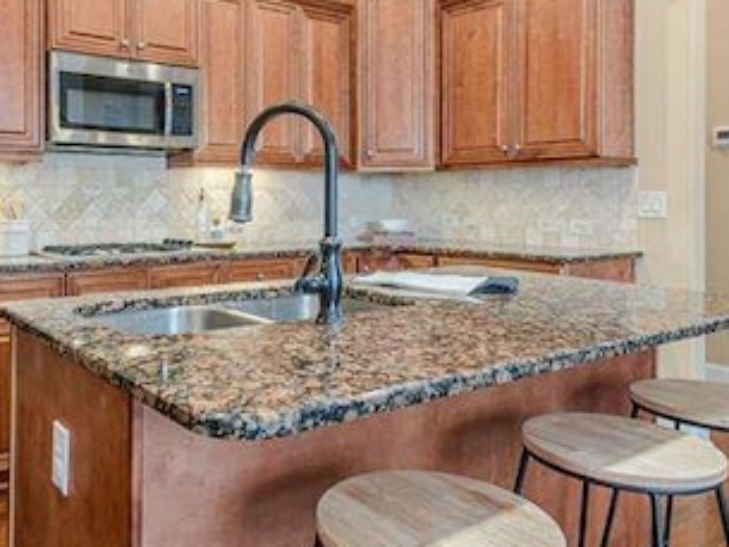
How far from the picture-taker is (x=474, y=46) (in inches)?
159

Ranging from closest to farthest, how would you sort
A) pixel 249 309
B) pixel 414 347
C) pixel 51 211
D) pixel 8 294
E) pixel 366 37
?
pixel 414 347, pixel 249 309, pixel 8 294, pixel 51 211, pixel 366 37

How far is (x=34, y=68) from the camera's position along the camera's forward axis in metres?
2.87

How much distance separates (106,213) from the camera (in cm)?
350

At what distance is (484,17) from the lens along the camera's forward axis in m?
3.98

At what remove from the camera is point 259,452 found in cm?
128

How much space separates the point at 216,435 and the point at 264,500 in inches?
19.4

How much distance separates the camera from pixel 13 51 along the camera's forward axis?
280 cm

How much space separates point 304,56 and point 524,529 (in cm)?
335

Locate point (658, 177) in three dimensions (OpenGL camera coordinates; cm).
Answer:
(141, 49, -369)

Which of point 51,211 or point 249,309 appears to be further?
point 51,211

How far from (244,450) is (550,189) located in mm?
3260

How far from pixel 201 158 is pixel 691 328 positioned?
2646 millimetres

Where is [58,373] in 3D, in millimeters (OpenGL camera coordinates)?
(-601, -196, -1329)

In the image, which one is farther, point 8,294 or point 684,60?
point 684,60

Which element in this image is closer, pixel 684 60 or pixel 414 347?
pixel 414 347

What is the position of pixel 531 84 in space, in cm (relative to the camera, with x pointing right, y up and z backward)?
(87, 102, -383)

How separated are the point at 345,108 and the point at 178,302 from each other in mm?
2738

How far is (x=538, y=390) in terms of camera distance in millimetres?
1822

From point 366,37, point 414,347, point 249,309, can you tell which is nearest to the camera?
point 414,347

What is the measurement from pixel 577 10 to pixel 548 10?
16 centimetres

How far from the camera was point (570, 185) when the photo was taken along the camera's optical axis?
4.08 meters

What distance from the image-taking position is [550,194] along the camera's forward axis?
13.7 ft
